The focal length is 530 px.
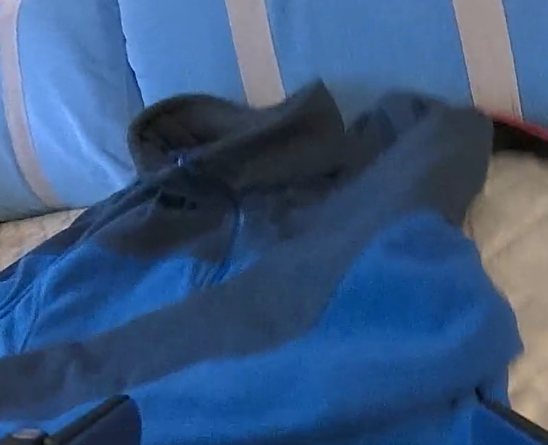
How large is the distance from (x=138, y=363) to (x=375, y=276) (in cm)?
19.3

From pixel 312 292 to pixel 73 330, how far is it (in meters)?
0.238

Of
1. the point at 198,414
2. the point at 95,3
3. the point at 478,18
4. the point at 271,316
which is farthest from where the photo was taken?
the point at 95,3

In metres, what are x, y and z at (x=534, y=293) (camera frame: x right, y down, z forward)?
(0.166, 0.043, 0.304)

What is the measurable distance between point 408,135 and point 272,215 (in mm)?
148

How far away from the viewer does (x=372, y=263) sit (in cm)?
29.6

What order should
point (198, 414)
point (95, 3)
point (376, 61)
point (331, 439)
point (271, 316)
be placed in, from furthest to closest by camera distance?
point (95, 3), point (376, 61), point (271, 316), point (198, 414), point (331, 439)

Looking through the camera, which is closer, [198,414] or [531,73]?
[198,414]

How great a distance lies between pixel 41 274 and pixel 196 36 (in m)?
0.297

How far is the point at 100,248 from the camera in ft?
1.624

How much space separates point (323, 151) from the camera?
0.452m

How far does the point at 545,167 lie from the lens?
38.5cm

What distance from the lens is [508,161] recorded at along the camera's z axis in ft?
1.324

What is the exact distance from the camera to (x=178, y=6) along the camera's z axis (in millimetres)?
528

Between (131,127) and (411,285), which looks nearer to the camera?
(411,285)

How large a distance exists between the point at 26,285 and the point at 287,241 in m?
0.292

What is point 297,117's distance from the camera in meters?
0.435

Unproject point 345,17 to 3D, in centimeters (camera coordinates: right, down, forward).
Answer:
(6.1, -18.7, 44.7)

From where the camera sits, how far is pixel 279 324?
334 mm

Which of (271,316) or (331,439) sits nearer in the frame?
(331,439)

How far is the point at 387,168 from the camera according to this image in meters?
0.370

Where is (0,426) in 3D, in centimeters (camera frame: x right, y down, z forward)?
(-21.7, 15.2, 34.6)

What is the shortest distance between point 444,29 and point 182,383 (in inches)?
13.70
